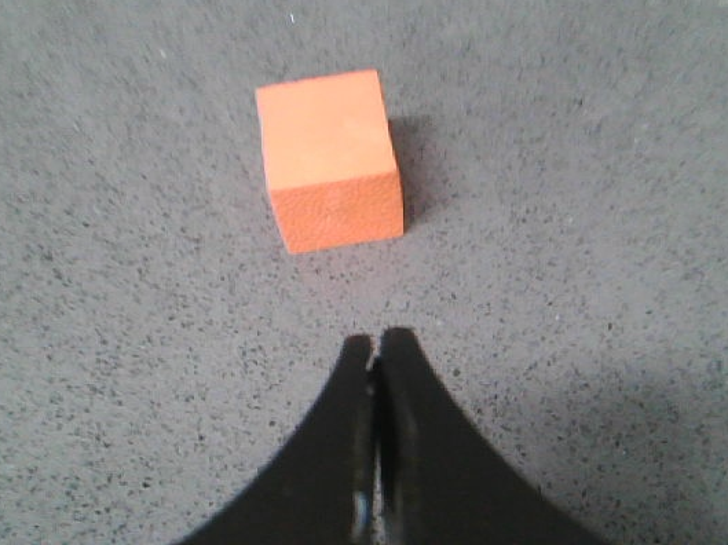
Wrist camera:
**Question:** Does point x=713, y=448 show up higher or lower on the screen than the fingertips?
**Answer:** lower

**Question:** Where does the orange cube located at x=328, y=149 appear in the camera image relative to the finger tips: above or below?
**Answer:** above

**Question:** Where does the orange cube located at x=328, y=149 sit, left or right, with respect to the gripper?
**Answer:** left

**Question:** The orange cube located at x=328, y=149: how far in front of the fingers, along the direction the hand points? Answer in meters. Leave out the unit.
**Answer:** 0.193

